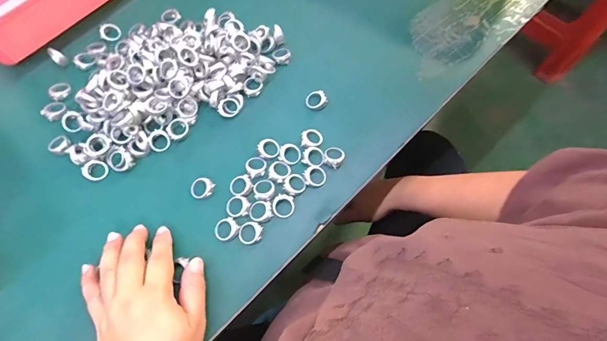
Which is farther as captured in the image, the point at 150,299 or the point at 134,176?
the point at 134,176

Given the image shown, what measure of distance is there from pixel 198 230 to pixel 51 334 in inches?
5.92

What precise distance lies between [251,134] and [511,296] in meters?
0.283

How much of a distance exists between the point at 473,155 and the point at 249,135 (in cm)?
121.5

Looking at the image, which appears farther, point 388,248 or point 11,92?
point 11,92

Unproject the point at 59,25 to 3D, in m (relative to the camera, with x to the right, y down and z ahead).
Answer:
(-0.290, -0.172, 0.422)

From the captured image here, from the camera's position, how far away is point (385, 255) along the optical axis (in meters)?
0.267

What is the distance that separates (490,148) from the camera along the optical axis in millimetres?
1360

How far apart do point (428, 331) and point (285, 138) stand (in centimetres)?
24.8

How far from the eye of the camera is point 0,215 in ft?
1.180

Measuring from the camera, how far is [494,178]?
0.417 meters

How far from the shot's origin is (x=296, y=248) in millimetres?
346

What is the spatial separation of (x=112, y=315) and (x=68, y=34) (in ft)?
1.212

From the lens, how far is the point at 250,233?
34.3cm

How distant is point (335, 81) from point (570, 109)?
1497 millimetres

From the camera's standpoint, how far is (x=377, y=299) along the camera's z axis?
0.226 metres

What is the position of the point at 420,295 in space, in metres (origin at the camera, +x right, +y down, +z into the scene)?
(0.068, 0.073, 0.205)

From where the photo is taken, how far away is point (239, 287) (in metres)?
0.329

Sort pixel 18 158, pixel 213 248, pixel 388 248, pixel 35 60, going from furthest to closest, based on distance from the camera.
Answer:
pixel 35 60 > pixel 18 158 > pixel 213 248 > pixel 388 248

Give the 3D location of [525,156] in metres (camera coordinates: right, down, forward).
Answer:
(0.962, -0.062, 1.537)

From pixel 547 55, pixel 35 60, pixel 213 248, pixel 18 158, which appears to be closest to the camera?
pixel 213 248

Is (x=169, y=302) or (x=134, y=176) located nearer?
(x=169, y=302)

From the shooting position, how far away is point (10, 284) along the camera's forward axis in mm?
334
